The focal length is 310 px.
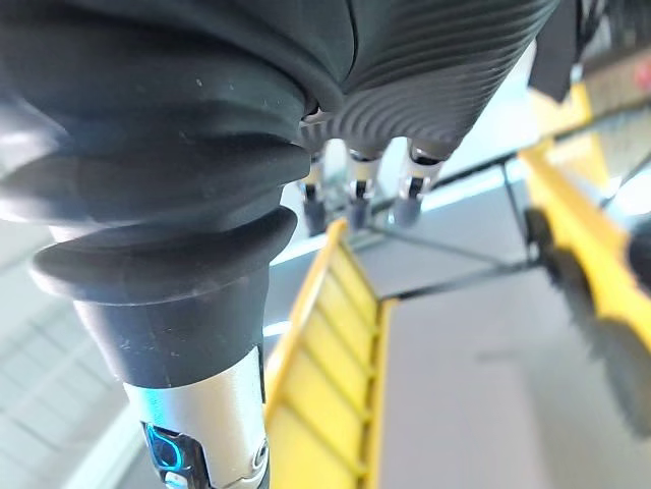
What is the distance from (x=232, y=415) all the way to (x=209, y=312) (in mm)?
35

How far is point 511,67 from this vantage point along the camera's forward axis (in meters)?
0.078

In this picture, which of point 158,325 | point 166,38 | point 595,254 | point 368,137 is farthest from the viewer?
point 595,254

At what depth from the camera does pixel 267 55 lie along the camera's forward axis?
4.9cm

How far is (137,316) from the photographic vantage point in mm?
61

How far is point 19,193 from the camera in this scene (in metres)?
0.044

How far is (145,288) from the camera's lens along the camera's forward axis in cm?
5.3

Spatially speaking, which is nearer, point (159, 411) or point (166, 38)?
point (166, 38)

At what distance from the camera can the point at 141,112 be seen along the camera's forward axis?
0.042 m

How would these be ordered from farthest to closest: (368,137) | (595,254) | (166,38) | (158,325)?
(595,254)
(368,137)
(158,325)
(166,38)

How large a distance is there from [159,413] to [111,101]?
69 millimetres

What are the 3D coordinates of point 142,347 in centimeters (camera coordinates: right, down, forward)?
(-3.7, 1.9, 6.5)

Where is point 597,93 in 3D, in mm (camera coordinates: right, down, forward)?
(1056, -620, 1155)

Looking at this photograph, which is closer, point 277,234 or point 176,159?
point 176,159

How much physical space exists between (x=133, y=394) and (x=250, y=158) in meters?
0.063

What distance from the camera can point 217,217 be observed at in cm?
5.6

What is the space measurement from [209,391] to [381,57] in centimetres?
8.7

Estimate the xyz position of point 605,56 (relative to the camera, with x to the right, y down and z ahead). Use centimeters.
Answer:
(105.3, -73.6, 110.8)

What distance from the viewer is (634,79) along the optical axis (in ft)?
3.558

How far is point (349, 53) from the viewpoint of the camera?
60mm

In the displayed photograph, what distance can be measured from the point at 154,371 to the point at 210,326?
18 mm

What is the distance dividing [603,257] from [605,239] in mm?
33

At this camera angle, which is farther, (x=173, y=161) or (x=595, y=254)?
(x=595, y=254)
